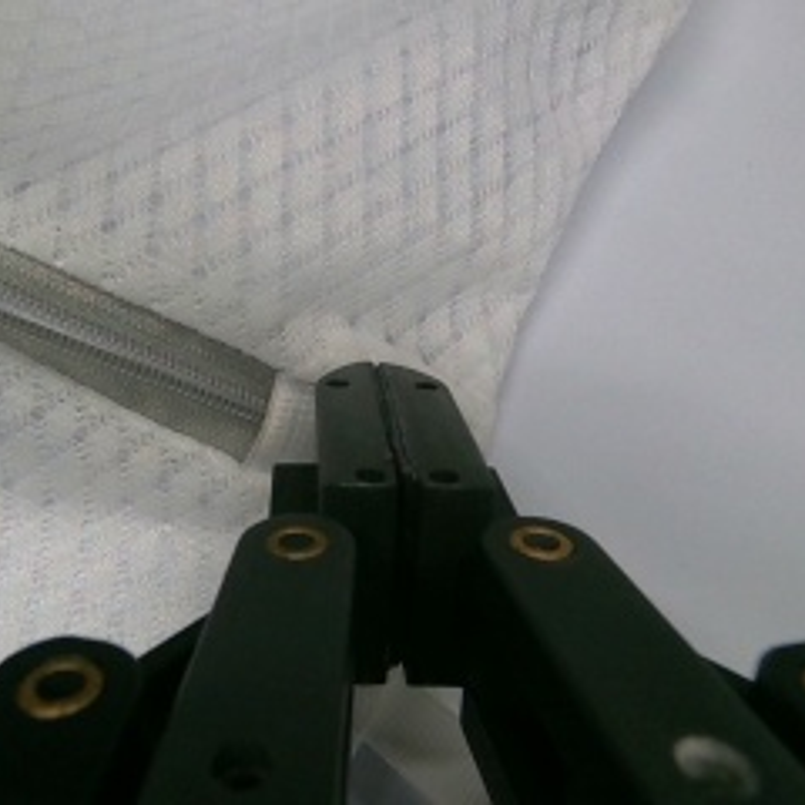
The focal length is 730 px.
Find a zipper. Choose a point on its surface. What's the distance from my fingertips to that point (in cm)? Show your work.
Where the fingertips would meet: pixel (368, 444), depth ≈ 11.2 cm
Zipper: pixel (142, 360), depth ≈ 10.5 cm
Ahead = object depth − fingertip depth = 10.5 − 11.2 = -0.7 cm
Right of the fingertips ≈ -3.3 cm
Down from the fingertips ≈ -1.2 cm
Total distance = √(ahead² + right² + down²) = √((-0.7)² + (-3.3)² + (-1.2)²) = 3.6 cm
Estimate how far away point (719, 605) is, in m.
0.112
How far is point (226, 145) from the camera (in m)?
0.114
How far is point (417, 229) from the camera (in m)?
0.111
